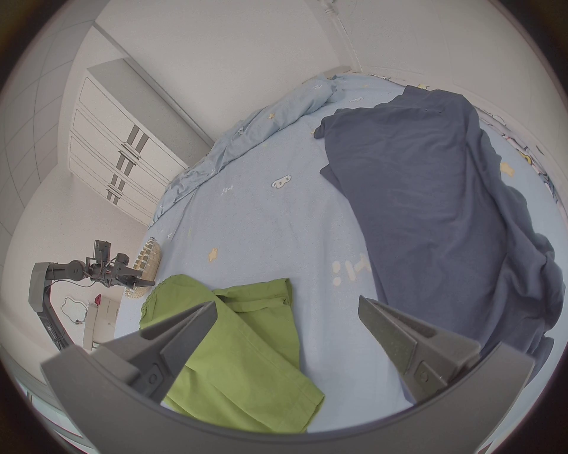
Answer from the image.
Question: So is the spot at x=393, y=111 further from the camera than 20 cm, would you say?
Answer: Yes.

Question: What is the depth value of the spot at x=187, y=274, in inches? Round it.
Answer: 14 in.

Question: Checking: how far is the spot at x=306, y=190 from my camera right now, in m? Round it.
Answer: 0.29 m.

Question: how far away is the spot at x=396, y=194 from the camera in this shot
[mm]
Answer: 176 mm.

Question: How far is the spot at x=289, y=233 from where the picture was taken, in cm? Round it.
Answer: 26 cm.

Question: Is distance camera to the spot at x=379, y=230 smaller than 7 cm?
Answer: No.

